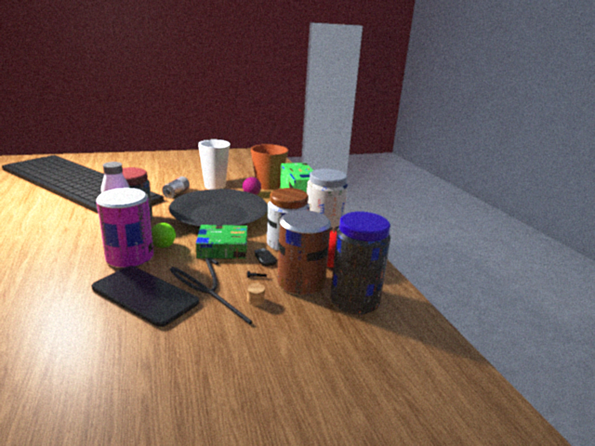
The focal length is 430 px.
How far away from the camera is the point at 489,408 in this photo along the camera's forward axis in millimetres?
469

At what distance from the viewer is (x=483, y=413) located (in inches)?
18.18

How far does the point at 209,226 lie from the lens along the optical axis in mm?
773

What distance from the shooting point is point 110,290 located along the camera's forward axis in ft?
2.016

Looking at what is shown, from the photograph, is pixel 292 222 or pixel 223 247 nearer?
pixel 292 222

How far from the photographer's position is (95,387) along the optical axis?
46.5 cm

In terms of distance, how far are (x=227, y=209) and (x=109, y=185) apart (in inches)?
9.92

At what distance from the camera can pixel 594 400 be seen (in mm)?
1738

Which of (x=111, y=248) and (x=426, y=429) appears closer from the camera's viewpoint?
(x=426, y=429)

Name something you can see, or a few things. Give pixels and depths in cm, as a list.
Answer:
- box [221, 242]: 72.2 cm
- battery [176, 187]: 94.6 cm
- jar [360, 262]: 56.7 cm

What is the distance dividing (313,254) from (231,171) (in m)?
0.597

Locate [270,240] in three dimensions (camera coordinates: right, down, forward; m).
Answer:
(-0.048, 0.030, 0.759)

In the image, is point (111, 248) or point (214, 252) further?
point (214, 252)

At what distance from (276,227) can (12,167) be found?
725 mm

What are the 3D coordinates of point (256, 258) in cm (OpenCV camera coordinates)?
(-7.0, 6.1, 73.4)

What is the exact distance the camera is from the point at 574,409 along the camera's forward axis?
1688 mm

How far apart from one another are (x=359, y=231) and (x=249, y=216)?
1.208 ft

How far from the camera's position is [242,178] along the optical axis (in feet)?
3.596
